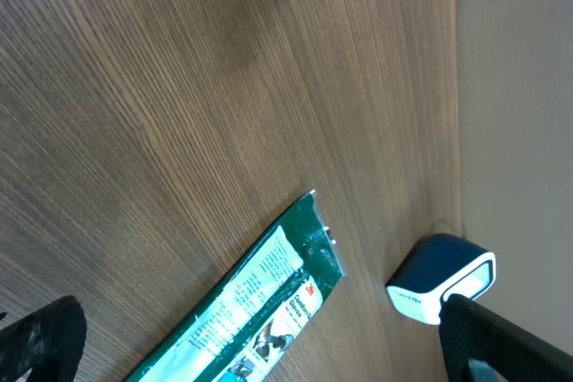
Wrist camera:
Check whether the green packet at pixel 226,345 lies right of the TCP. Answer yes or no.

No

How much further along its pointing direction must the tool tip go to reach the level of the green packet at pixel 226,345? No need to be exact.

Around 0.13 metres

